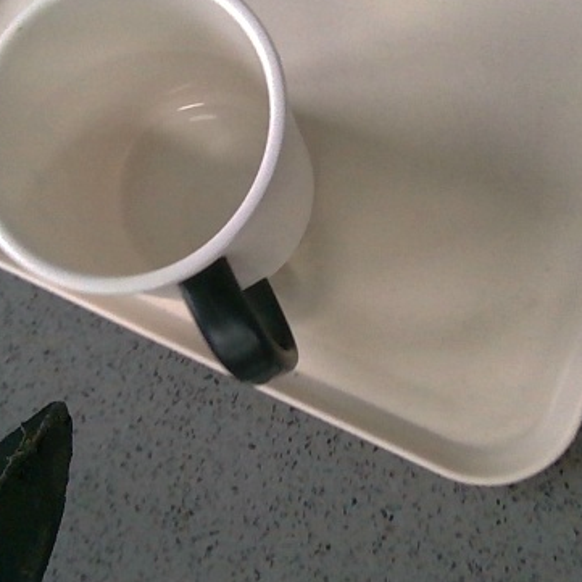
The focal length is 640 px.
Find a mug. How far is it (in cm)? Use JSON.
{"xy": [133, 129], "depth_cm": 25.5}
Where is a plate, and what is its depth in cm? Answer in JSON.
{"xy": [544, 208], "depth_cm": 23.9}
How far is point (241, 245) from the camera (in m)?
0.176
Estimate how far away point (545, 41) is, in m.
0.247
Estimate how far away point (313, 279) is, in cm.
25.0
